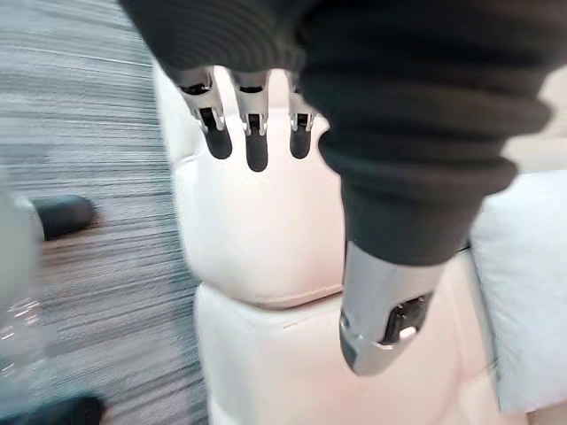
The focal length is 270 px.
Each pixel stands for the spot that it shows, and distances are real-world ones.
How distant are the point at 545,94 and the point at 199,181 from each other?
2.194 feet

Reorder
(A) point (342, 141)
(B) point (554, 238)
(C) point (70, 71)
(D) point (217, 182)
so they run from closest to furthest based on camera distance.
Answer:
(A) point (342, 141), (D) point (217, 182), (B) point (554, 238), (C) point (70, 71)

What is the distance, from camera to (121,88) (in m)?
0.552

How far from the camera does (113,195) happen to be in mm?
529

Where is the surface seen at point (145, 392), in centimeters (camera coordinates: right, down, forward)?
(-28.3, 33.9, 52.5)

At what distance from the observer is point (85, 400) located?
18.56 inches

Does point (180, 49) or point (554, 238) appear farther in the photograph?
point (554, 238)

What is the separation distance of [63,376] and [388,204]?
0.636 m

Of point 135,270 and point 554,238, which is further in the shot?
point 135,270

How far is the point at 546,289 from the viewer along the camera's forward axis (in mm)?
385

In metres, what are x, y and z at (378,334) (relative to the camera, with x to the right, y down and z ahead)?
(0.026, 0.034, 0.080)

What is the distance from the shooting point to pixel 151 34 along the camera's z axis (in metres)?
0.067

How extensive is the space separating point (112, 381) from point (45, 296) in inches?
7.68

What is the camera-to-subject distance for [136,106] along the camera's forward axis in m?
0.562

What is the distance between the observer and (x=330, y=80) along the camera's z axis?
56mm

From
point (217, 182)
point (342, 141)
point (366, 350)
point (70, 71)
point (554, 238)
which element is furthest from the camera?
point (70, 71)

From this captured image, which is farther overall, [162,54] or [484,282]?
[484,282]

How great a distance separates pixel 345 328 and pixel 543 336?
48.7cm

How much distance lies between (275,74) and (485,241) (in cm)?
40.7

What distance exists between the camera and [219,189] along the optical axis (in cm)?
28.5

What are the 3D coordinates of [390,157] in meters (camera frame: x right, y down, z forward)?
(0.021, -0.013, 0.057)

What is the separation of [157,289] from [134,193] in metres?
0.202

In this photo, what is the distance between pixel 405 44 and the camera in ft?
0.158
